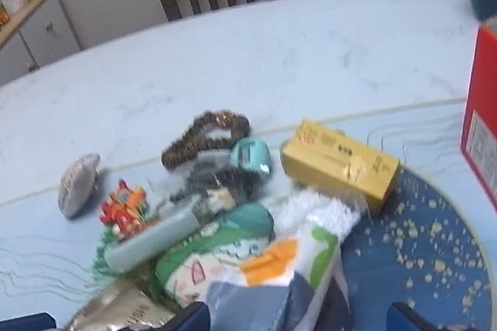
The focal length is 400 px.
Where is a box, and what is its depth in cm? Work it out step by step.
Position in the image: (342, 167)
Edge pixels: (286, 143), (392, 188)
Apparent size = √((392 - 286)² + (188 - 143)²) = 115 px
Actual size ≈ 7.4 cm
Depth = focal length × actual size / apparent size = 400 × 7.4 / 115 = 25.7 cm
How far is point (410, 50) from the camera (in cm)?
39.2
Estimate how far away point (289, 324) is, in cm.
15.6
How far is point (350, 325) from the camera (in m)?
0.212
